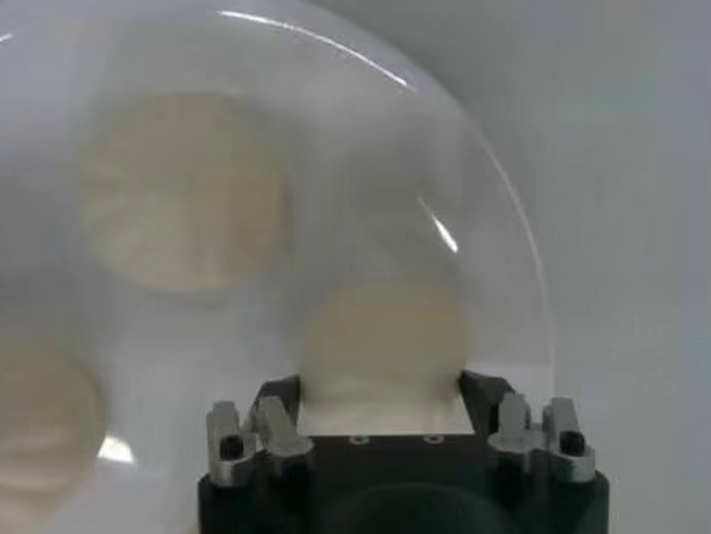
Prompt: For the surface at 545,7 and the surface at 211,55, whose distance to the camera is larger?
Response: the surface at 545,7

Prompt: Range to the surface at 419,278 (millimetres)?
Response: about 242 mm

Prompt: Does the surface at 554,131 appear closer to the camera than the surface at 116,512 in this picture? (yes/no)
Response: no

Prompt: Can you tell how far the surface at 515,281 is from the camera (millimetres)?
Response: about 245 mm

